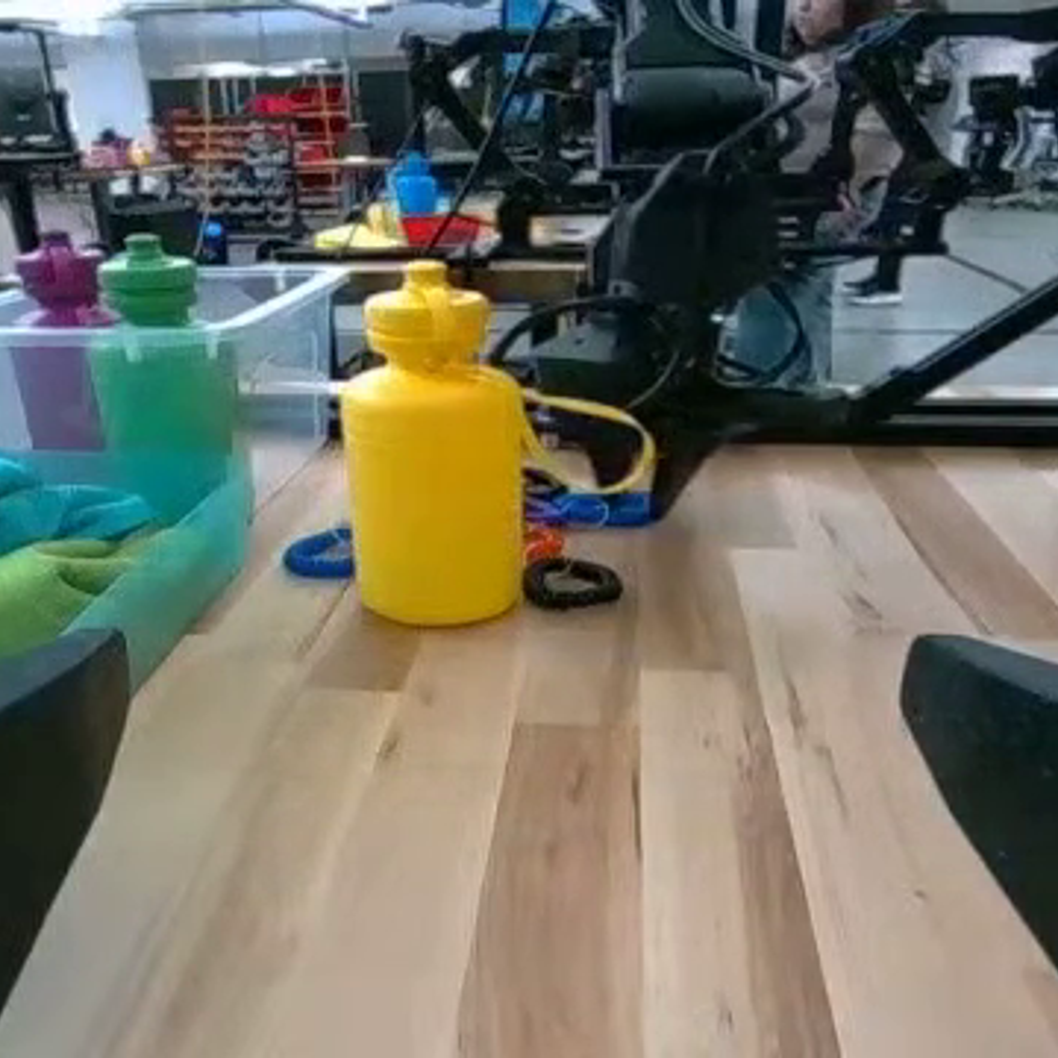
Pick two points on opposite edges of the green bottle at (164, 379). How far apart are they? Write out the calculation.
True size ≈ 12.3 cm
Endpoints: (164, 251), (164, 451)
Size in the image = 451 - 251 = 200 px
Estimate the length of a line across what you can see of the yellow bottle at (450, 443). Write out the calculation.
True size ≈ 8.8 cm
Endpoints: (345, 443), (521, 443)
Size in the image = 521 - 345 = 176 px
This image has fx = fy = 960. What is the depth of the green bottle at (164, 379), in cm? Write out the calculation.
Depth = focal length * true size / size in the image = 960 * 12.3 / 200 = 59.0 cm
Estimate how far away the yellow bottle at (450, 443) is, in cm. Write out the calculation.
Depth = focal length * true size / size in the image = 960 * 8.8 / 176 = 48.0 cm
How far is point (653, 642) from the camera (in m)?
0.478
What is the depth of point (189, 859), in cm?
35.0
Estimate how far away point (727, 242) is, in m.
0.502
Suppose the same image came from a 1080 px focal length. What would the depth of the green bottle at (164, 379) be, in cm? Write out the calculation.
Depth = focal length * true size / size in the image = 1080 * 12.3 / 200 = 66.4 cm
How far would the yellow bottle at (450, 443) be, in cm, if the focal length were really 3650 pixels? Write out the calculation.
Depth = focal length * true size / size in the image = 3650 * 8.8 / 176 = 182.5 cm
